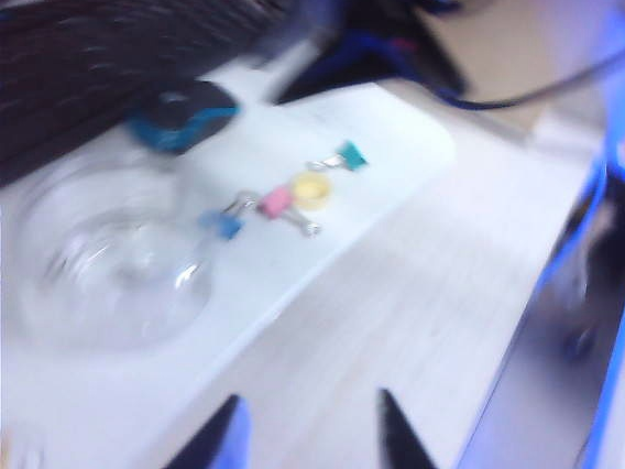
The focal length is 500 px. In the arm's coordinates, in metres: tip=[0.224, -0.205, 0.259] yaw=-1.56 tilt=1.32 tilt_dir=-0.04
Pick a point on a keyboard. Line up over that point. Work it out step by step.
Keyboard: pixel (81, 53)
Where the gripper would land: below the image
Offset right in the image ≈ -0.200 m
Offset up in the image ≈ 0.341 m
Image right, in the arm's axes = (cos(yaw), sin(yaw)) = (cos(-1.56), sin(-1.56)) = (0.011, -1.000)
Image up, in the arm's axes = (-sin(yaw), cos(yaw)) = (1.000, 0.011)
Move = offset right × image right + offset up × image up = -0.200 × (0.011, -1.000) + 0.341 × (1.000, 0.011) = (0.339, 0.204) m
Goal = tip + move = (0.224, -0.205) + (0.339, 0.204) = (0.563, -0.001) m
Distance to move = √(0.339² + 0.204²) = 0.396 m
Lined up before the move (within 0.02 m)? 0.396 ≥ 0.02, so no
